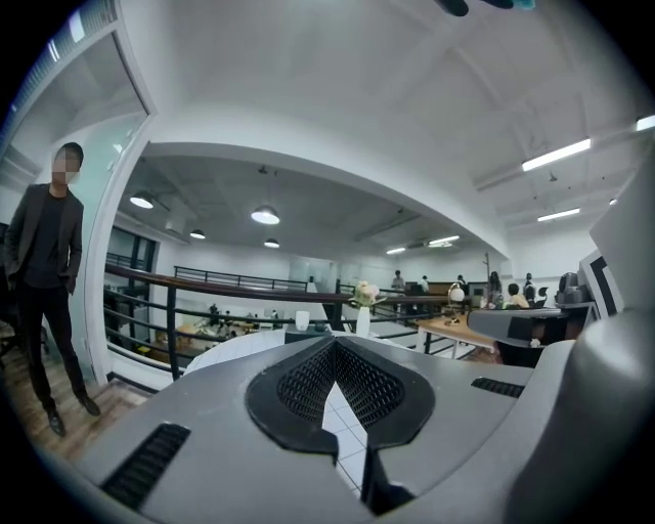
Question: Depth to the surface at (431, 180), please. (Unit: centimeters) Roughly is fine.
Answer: Approx. 189 centimeters.

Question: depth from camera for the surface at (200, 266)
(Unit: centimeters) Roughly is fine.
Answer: Approx. 495 centimeters.

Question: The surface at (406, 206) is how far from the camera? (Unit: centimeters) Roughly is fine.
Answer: Approx. 181 centimeters.

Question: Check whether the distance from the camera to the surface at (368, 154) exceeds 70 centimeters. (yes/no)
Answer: Yes.

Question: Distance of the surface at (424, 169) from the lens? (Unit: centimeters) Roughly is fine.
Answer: Approx. 188 centimeters.

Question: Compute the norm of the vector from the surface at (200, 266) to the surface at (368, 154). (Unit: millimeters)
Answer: Approx. 6675 millimeters.

